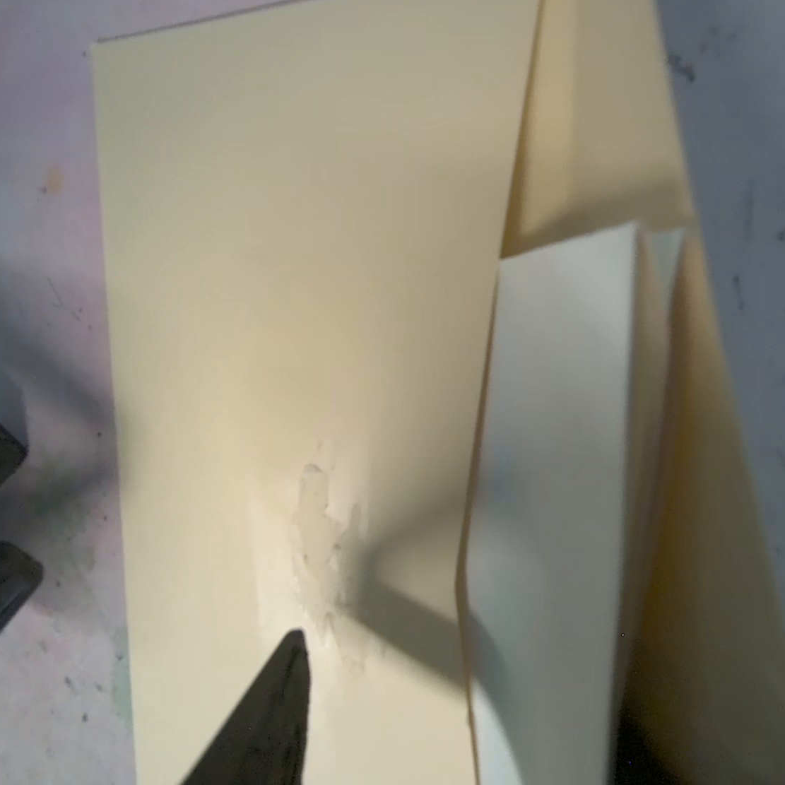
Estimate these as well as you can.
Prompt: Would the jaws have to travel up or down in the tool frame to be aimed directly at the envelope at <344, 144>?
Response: up

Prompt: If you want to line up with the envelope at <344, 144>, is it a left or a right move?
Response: left

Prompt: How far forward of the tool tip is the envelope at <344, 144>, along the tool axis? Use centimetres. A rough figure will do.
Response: around 5 centimetres

